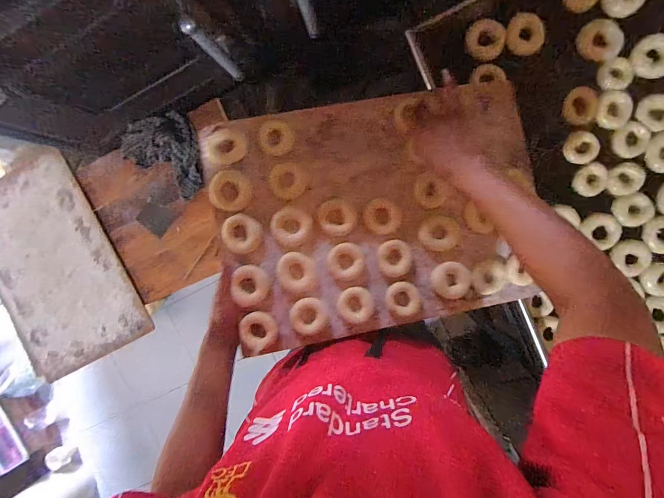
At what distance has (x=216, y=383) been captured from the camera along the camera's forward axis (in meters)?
0.580

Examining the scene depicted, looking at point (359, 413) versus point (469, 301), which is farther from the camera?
point (469, 301)

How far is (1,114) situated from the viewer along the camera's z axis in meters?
0.752

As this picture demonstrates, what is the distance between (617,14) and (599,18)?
4.5 cm

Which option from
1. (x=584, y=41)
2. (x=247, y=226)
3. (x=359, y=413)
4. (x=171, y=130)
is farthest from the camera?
(x=171, y=130)

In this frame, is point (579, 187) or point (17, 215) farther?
point (17, 215)

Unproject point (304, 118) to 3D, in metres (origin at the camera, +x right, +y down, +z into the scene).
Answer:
(-0.049, -0.236, 0.612)

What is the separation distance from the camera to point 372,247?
63.2 cm

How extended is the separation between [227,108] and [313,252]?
1.931ft

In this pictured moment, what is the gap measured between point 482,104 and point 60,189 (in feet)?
3.807

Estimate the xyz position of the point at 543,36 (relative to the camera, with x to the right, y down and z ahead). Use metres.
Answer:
(0.421, -0.423, 0.678)

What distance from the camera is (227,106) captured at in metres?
0.960

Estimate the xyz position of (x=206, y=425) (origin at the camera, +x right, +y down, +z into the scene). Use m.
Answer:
(-0.204, 0.288, 0.555)

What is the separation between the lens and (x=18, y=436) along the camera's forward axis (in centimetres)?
159.2

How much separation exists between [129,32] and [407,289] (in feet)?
2.596

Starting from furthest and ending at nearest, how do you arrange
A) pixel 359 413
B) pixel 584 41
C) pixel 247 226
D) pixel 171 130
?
pixel 171 130 > pixel 584 41 > pixel 247 226 > pixel 359 413

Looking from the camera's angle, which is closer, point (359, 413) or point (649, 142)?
point (359, 413)

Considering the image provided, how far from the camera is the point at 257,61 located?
2.624 ft

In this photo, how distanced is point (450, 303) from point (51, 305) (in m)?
1.197

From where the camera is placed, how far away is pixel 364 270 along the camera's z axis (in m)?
0.633

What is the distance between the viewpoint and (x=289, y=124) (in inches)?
24.09

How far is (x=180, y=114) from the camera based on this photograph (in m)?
0.929

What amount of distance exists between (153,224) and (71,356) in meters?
0.485
